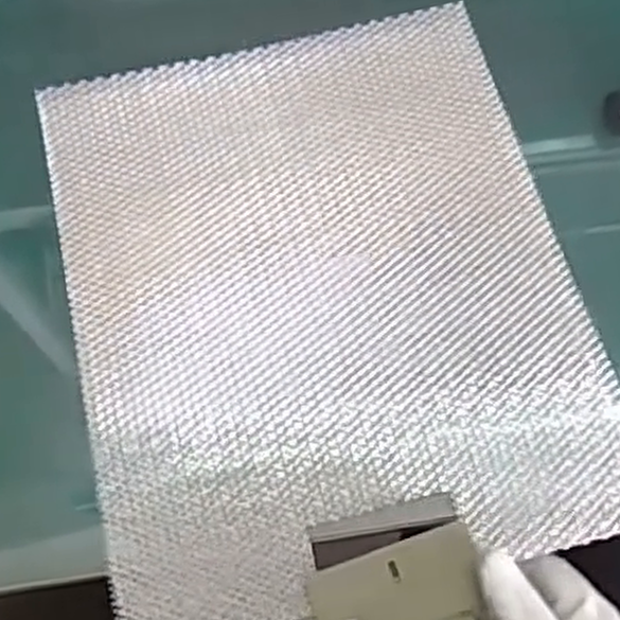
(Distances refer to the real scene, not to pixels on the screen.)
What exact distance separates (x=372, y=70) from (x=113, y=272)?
0.20 m

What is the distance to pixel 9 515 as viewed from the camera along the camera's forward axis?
107.7 centimetres

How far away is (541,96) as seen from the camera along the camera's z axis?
1.02m

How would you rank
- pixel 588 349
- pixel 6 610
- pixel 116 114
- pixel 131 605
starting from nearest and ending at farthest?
pixel 131 605 < pixel 588 349 < pixel 116 114 < pixel 6 610

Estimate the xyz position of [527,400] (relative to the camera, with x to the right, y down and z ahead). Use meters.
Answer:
(0.116, 0.048, 0.451)

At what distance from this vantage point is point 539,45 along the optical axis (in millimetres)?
983

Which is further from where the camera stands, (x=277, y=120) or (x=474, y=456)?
(x=277, y=120)

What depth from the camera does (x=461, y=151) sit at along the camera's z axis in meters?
0.50

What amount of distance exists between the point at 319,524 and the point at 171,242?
0.18 meters

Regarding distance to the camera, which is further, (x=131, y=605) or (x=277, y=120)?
(x=277, y=120)

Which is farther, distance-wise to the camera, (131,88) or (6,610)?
(6,610)

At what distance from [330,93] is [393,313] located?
147 millimetres

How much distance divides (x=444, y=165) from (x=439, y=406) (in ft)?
0.48

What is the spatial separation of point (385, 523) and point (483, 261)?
15.6cm

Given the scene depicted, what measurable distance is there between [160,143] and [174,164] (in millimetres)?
16

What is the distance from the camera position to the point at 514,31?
985mm

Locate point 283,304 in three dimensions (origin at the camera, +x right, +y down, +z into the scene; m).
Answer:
(-0.015, -0.003, 0.471)

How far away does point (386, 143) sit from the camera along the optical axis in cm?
50.6

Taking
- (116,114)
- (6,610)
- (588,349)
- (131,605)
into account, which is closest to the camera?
(131,605)

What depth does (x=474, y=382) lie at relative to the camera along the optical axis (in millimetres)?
456

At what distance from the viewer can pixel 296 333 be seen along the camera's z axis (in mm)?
466

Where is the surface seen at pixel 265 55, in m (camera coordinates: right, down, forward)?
(-0.028, -0.158, 0.518)

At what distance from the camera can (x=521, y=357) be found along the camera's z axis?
0.46 metres
